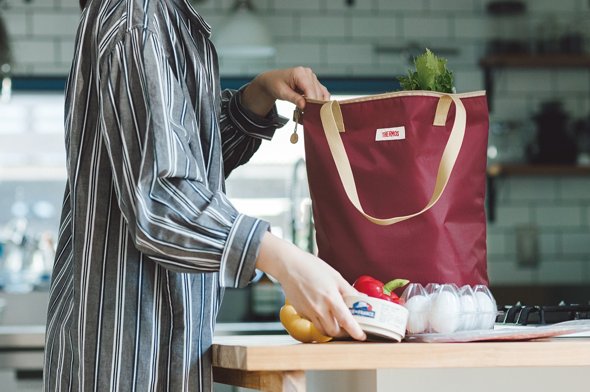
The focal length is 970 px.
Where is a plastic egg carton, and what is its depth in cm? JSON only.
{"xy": [448, 308], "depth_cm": 165.2}
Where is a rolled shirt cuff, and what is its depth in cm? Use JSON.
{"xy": [242, 251], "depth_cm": 154.5}
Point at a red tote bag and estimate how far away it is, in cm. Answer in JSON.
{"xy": [399, 185], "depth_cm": 178.4}
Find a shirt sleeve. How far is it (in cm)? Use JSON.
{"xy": [168, 169], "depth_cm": 154.5}
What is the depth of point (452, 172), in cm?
178.8
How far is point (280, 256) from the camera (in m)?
1.556
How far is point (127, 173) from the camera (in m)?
1.588
